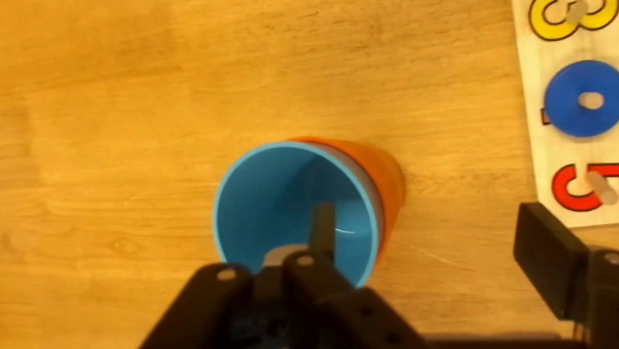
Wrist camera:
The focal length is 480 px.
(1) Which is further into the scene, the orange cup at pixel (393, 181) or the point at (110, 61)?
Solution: The point at (110, 61)
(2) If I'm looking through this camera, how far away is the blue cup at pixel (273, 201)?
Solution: 27 cm
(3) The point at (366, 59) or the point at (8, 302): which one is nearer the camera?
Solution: The point at (366, 59)
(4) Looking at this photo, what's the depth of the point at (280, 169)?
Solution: 26 cm
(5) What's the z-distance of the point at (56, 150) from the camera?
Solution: 41 cm
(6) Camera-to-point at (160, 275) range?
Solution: 38 cm
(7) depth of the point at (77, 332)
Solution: 43 cm
